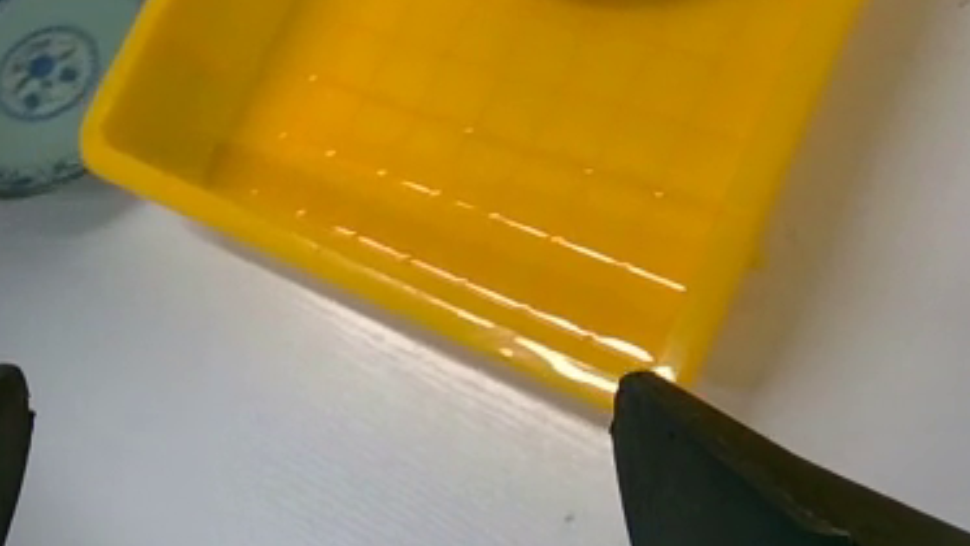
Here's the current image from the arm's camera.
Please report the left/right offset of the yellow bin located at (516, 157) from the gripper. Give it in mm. right 64 mm
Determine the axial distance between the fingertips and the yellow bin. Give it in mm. 192 mm
